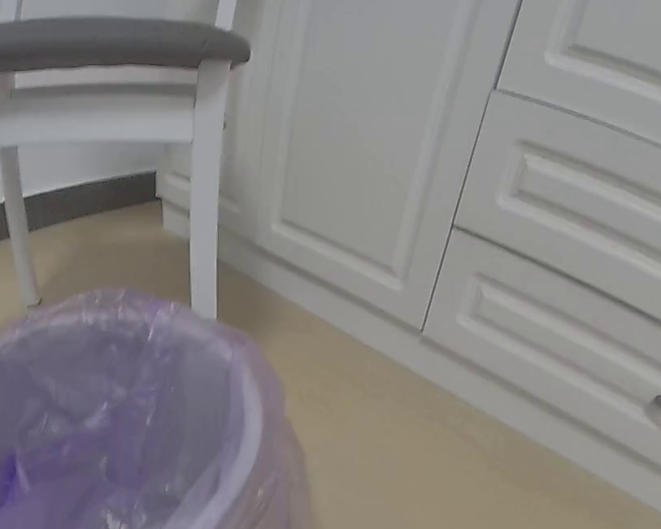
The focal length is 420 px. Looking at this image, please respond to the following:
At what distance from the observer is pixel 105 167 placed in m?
1.160

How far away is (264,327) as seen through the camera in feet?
2.473

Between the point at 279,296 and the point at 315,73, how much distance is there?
0.415m

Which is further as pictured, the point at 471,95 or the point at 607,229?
the point at 471,95

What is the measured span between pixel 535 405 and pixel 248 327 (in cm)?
50.0

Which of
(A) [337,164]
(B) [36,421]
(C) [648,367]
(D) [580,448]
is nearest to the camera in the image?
(B) [36,421]

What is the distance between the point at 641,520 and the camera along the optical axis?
40.5cm

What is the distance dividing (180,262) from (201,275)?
0.560 m

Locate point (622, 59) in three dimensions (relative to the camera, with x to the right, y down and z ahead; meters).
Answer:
(0.301, -0.247, 0.389)

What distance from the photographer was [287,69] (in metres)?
0.713

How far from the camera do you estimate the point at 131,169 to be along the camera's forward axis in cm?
121.7

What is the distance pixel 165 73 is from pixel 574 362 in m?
0.550

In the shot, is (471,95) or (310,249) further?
(310,249)

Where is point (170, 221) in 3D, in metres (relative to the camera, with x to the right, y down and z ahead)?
(-0.405, -0.118, 1.087)

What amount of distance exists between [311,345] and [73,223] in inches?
31.43

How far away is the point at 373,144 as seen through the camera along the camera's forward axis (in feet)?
2.074

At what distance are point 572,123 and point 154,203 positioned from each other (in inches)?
45.60

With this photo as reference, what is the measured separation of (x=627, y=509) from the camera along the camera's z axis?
0.425 m

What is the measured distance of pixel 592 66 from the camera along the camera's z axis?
0.412m

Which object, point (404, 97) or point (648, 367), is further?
point (404, 97)

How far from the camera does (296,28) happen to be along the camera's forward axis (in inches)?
26.91

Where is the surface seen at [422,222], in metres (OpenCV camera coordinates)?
(0.129, -0.063, 0.602)

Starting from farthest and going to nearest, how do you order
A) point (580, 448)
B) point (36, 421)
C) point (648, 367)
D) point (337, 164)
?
point (337, 164) → point (580, 448) → point (648, 367) → point (36, 421)
